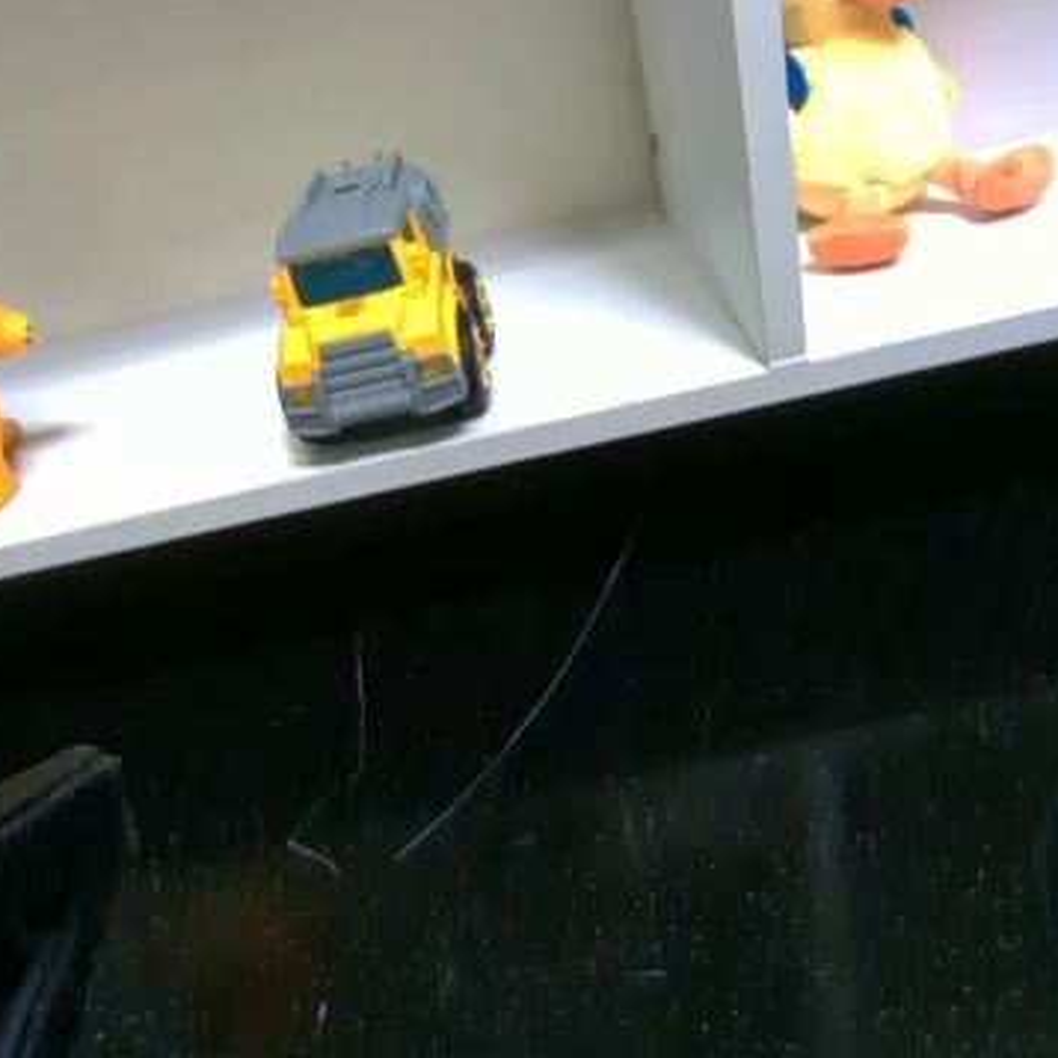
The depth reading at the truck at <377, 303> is 28.8 centimetres.
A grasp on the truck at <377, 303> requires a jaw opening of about 6.7 centimetres.
